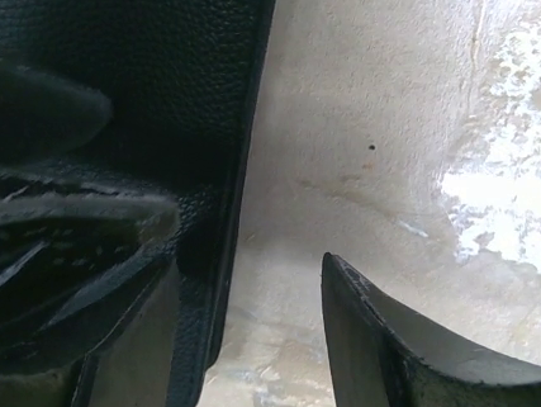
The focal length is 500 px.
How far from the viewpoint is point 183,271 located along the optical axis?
0.162 m

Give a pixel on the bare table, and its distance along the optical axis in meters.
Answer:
(497, 71), 0.141 meters

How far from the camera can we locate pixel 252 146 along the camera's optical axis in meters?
0.163

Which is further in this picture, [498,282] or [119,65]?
[498,282]

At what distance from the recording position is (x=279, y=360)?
0.195 metres

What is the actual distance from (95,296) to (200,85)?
0.212 ft

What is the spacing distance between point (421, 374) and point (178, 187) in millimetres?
105

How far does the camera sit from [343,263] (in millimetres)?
136

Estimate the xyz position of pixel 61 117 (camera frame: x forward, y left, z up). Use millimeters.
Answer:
(122, 52, 21)

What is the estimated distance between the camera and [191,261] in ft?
0.527

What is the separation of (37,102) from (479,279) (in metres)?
0.142

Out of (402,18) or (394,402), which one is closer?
(394,402)

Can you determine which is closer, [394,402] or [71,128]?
[394,402]

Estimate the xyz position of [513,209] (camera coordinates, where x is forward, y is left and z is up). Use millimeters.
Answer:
(155, -75, -2)

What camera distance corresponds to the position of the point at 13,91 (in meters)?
0.109

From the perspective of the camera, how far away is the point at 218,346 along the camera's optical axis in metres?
0.186

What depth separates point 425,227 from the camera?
0.533ft

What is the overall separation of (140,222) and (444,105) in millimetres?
94
